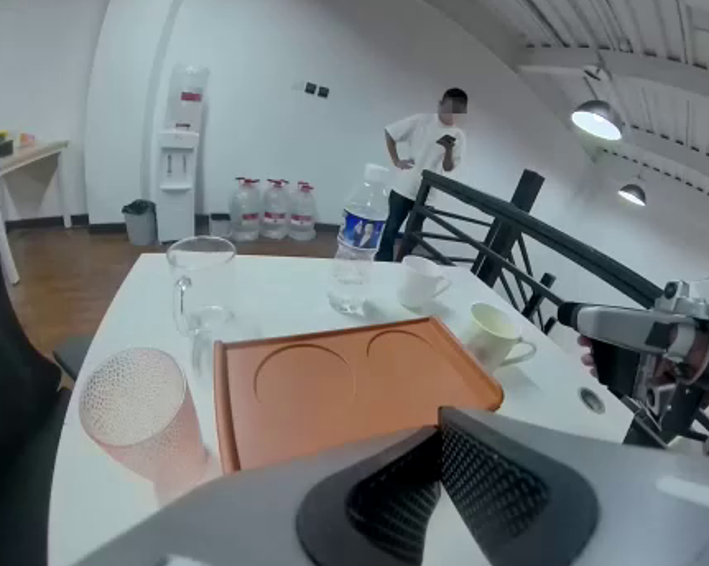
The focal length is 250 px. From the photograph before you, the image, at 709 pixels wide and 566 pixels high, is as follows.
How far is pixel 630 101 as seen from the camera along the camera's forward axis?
1.321 m

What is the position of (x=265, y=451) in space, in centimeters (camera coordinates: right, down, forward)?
(-6.4, 10.8, 14.9)

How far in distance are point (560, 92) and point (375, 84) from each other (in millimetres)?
2658

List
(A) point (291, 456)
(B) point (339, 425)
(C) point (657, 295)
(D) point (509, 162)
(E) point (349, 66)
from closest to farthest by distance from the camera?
1. (A) point (291, 456)
2. (B) point (339, 425)
3. (C) point (657, 295)
4. (E) point (349, 66)
5. (D) point (509, 162)

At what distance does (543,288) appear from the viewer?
0.746 metres

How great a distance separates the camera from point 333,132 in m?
2.263

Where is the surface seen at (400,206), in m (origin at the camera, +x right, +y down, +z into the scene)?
(0.341, -0.604, 1.893)

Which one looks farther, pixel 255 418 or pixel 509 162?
pixel 509 162

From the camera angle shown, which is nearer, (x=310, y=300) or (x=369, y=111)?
(x=310, y=300)

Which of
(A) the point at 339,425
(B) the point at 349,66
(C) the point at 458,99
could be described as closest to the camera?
(A) the point at 339,425

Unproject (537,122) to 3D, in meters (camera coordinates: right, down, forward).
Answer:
(2.314, -2.287, 2.451)

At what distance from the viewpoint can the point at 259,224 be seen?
2.337 meters

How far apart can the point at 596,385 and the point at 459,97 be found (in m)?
1.878

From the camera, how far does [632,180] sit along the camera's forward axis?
2.367 m

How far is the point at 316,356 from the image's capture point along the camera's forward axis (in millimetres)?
232

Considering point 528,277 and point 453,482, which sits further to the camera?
point 528,277

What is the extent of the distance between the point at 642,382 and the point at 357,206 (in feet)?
1.267

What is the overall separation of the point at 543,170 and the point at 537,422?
4.118 metres

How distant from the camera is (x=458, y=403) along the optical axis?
7.97 inches

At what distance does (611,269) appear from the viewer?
52.2 centimetres

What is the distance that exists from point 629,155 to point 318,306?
535.7cm

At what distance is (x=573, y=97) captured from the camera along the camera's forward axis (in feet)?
6.865

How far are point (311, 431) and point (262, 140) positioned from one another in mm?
2562
